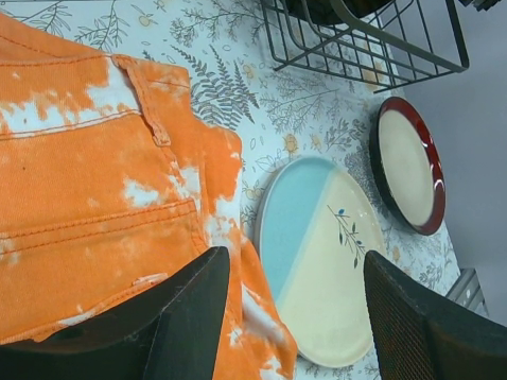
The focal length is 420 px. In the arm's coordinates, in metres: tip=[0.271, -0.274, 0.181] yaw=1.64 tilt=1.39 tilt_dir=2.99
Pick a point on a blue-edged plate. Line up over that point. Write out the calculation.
Blue-edged plate: pixel (318, 228)
Where the gripper would land: (92, 307)
Offset right in the picture ≈ 0.204 m
Offset up in the picture ≈ 0.105 m
Picture right, in the arm's axes = (cos(yaw), sin(yaw)) = (cos(1.64), sin(1.64)) = (-0.069, 0.998)
Picture up, in the arm's axes = (-sin(yaw), cos(yaw)) = (-0.998, -0.069)
Move = offset right × picture right + offset up × picture up = 0.204 × (-0.069, 0.998) + 0.105 × (-0.998, -0.069) = (-0.119, 0.196) m
Target = tip + move = (0.271, -0.274) + (-0.119, 0.196) = (0.152, -0.078) m
Distance to move = √((-0.119)² + 0.196²) = 0.229 m
Lined up to begin with (within 0.02 m)? 0.229 ≥ 0.02, so no
